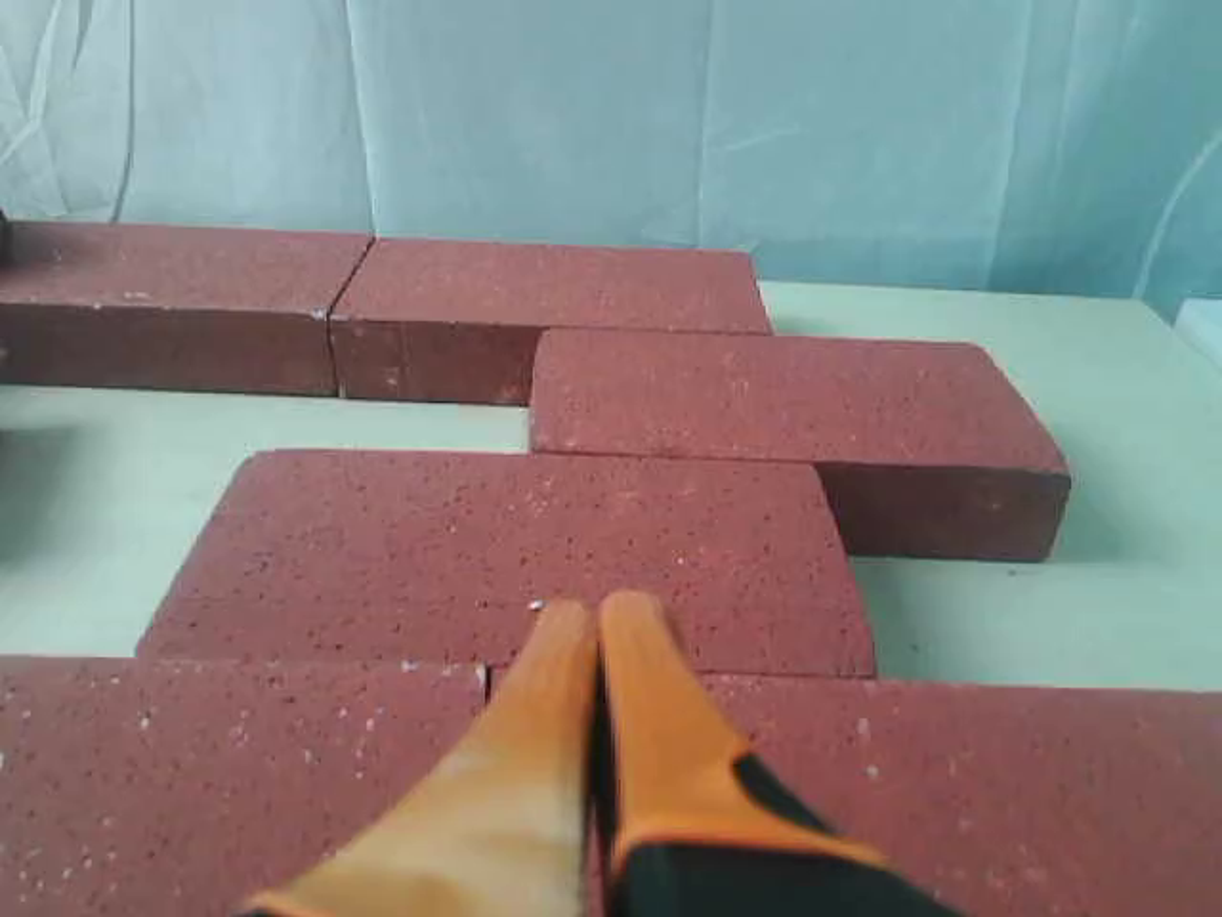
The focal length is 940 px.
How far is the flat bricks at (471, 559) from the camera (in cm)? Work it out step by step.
Actual size ≈ 23.7 cm
Edges: (193, 551), (851, 571)
Size in pixels = √((851 − 193)² + (571 − 551)²) = 658 px
Depth = focal length × actual size ÷ size in pixels = 940 × 23.7 ÷ 658 = 33.9 cm
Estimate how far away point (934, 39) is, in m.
0.625
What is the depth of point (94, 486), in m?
0.451
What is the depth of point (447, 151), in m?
0.689
